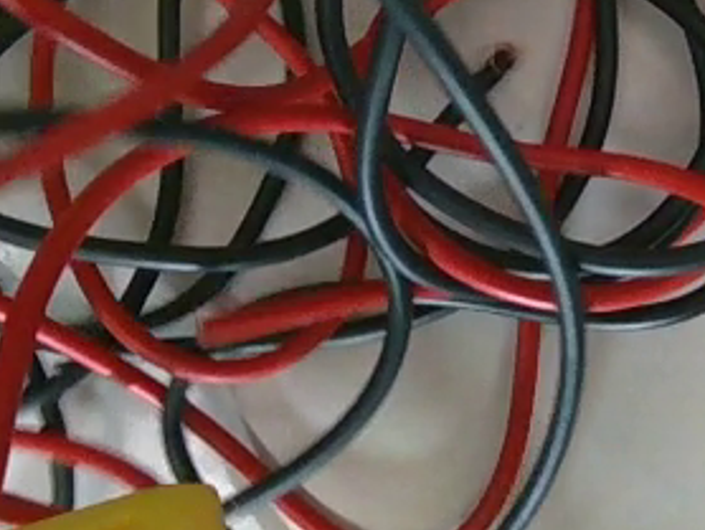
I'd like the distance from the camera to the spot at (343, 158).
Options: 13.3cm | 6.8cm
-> 13.3cm
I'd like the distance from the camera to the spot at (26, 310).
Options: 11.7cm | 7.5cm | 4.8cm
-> 11.7cm
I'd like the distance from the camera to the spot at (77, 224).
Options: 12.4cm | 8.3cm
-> 12.4cm
